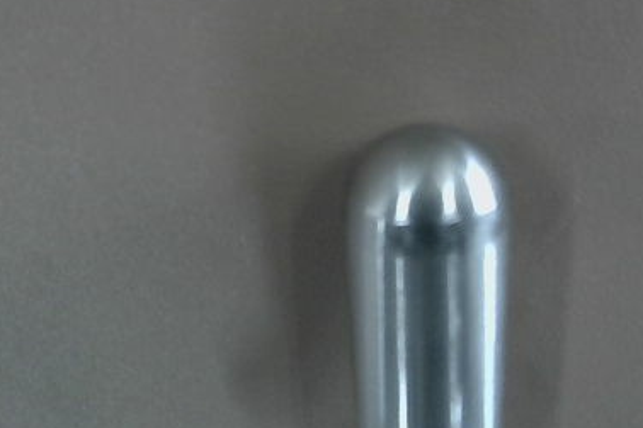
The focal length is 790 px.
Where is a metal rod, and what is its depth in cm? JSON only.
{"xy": [427, 196], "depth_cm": 12.2}
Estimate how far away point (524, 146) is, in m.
0.127
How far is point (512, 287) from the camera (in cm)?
14.0
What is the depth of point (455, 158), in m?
0.124
